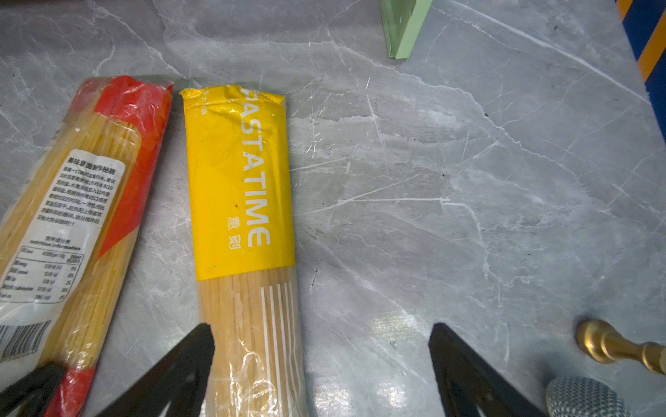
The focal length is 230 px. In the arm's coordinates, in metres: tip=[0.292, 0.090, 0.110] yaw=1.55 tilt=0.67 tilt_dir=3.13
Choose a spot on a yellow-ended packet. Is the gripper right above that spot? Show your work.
Yellow-ended packet: at (234, 117)
Going straight down, the gripper lands at: (323, 294)
Offset right in the picture ≈ -0.069 m
Offset up in the picture ≈ 0.130 m
Picture right, in the arm's axes = (cos(yaw), sin(yaw)) = (cos(1.55), sin(1.55)) = (0.021, 1.000)
Picture up, in the arm's axes = (-sin(yaw), cos(yaw)) = (-1.000, 0.021)
Move = offset right × picture right + offset up × picture up = -0.069 × (0.021, 1.000) + 0.130 × (-1.000, 0.021) = (-0.131, -0.066) m
New position = tip + move = (0.292, 0.090) + (-0.131, -0.066) = (0.161, 0.024) m
Distance to move = √((-0.131)² + (-0.066)²) = 0.147 m
Lined up (within 0.02 m)? 0.147 ≥ 0.02, so no
